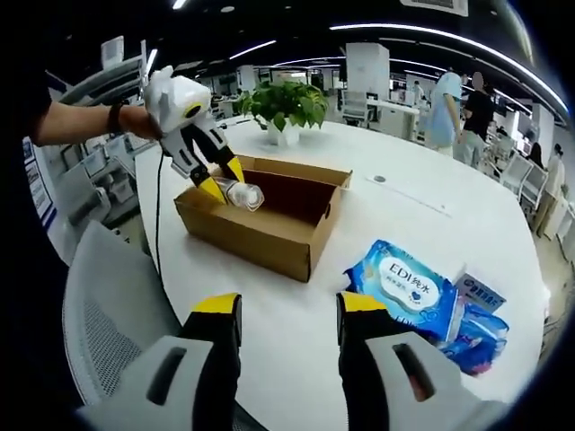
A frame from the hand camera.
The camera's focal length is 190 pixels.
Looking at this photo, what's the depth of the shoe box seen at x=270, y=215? 40.7 cm
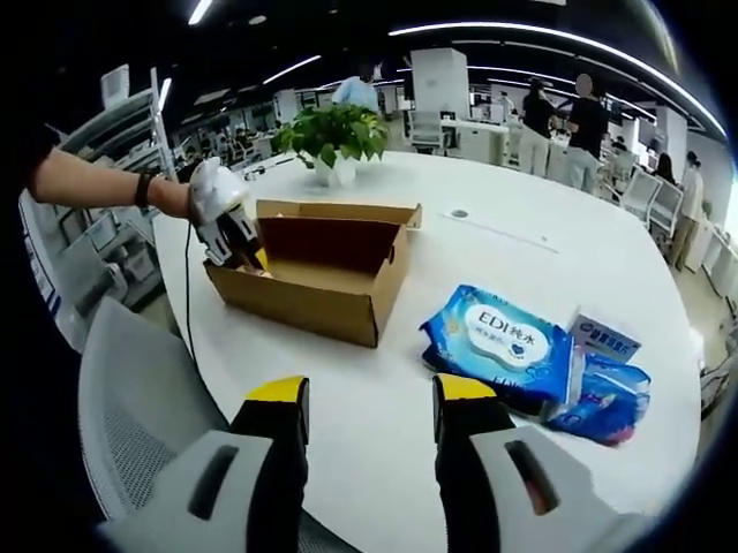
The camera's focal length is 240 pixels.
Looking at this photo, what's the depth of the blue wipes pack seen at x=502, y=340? 22.5 cm
